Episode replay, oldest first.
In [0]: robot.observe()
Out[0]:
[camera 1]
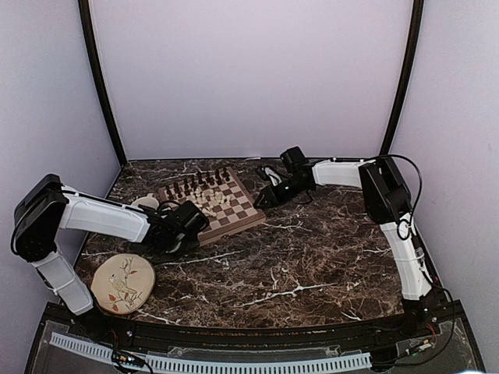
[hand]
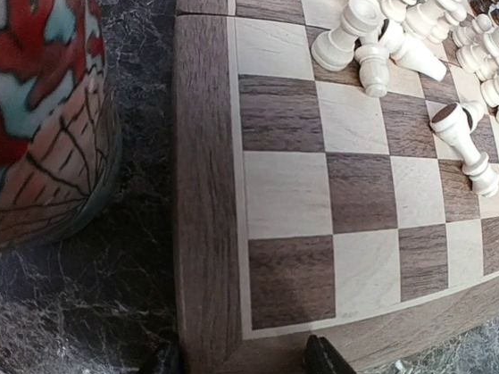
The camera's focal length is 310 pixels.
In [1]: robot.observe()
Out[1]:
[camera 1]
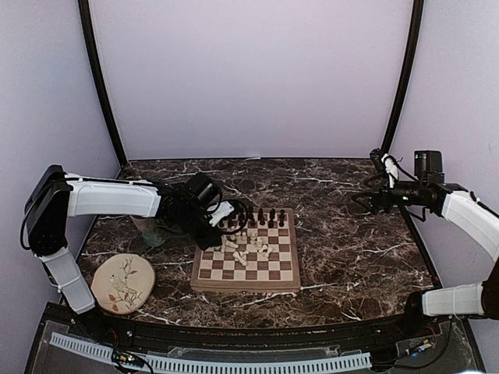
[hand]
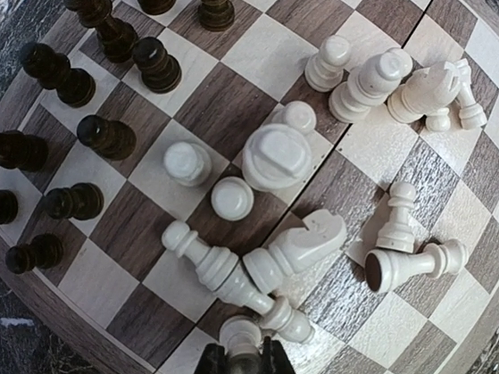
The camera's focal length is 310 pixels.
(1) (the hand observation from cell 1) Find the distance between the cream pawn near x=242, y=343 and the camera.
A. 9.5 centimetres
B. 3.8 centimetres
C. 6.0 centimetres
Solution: A. 9.5 centimetres
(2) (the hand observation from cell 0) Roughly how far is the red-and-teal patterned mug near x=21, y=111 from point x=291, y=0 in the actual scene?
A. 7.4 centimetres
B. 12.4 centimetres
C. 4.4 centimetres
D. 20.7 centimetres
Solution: B. 12.4 centimetres
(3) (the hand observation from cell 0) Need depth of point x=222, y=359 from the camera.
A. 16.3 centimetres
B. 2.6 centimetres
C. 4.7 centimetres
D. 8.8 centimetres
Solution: D. 8.8 centimetres
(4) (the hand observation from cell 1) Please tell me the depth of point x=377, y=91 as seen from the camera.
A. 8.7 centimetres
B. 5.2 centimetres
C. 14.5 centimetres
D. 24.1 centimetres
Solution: A. 8.7 centimetres
